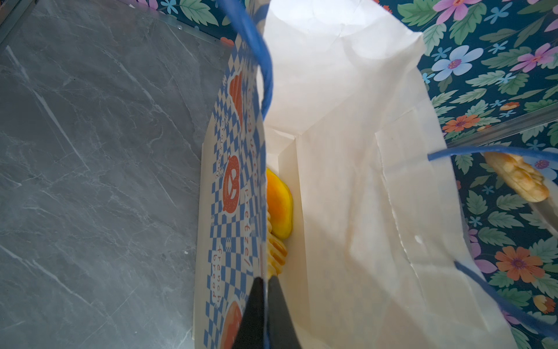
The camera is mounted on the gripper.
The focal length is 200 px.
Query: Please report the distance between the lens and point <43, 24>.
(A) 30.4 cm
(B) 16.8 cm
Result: (A)
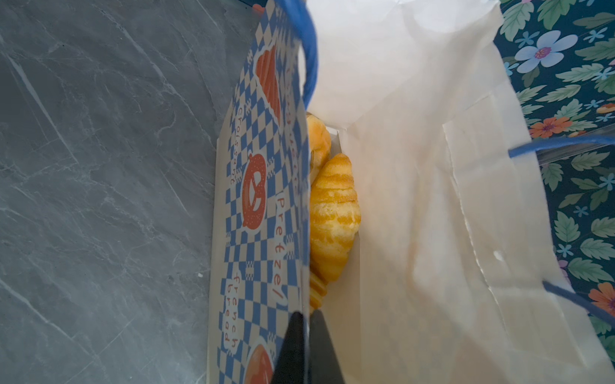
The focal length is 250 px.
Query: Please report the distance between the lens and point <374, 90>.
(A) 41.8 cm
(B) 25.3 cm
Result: (B)
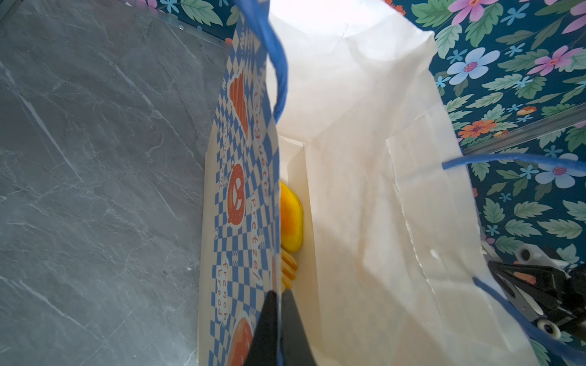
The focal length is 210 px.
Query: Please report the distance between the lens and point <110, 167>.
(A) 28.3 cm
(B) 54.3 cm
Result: (A)
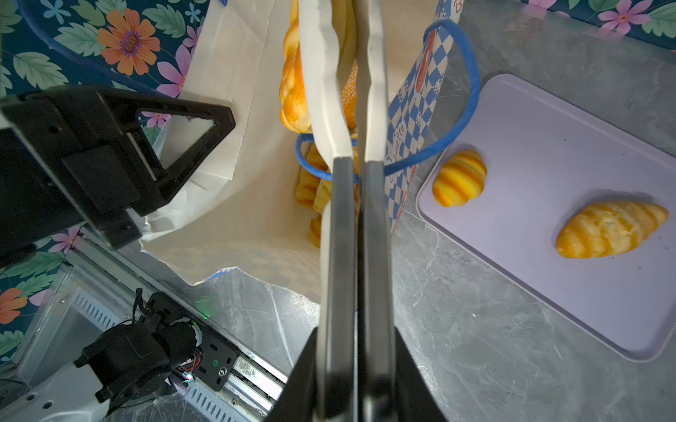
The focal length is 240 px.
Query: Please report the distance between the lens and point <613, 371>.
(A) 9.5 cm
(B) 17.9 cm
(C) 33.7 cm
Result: (C)
